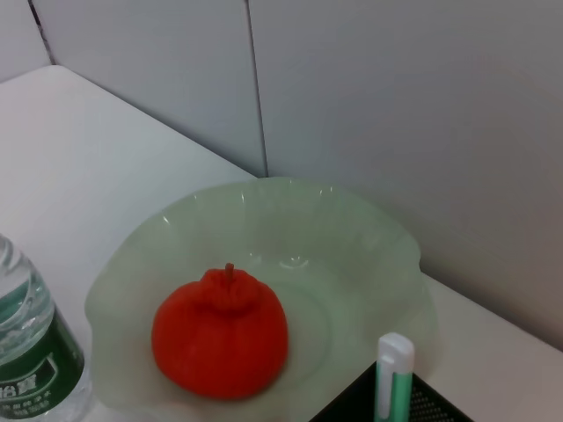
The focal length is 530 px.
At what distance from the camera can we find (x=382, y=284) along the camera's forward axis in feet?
1.226

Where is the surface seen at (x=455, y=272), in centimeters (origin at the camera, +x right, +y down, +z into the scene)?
(12.5, 4.5, 39.9)

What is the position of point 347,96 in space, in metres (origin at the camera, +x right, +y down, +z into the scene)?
(0.043, -0.083, 0.380)

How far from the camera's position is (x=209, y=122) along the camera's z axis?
21.07 inches

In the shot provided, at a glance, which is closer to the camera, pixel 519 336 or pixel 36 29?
pixel 519 336

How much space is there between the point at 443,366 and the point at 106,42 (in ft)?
1.599

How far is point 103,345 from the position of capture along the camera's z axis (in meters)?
0.325

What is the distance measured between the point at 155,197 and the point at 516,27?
1.126 ft

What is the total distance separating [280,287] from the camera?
0.403 m

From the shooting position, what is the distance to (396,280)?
368 mm

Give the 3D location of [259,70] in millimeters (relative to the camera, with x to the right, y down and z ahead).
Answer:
(-22, -115, 434)

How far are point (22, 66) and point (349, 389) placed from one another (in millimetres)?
666

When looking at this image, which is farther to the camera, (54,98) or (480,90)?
(54,98)

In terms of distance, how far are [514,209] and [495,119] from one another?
0.061m

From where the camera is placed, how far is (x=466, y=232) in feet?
1.216

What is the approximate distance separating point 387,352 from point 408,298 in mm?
142

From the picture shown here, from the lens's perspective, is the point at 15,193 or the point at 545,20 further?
the point at 15,193

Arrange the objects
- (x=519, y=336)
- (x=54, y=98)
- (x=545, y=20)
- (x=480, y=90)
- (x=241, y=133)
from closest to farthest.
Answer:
1. (x=545, y=20)
2. (x=480, y=90)
3. (x=519, y=336)
4. (x=241, y=133)
5. (x=54, y=98)

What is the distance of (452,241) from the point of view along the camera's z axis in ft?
1.261

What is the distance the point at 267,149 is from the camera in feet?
1.600

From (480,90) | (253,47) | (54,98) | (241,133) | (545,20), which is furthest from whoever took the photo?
(54,98)

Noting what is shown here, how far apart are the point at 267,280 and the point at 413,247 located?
114 mm

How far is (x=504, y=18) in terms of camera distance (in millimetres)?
273
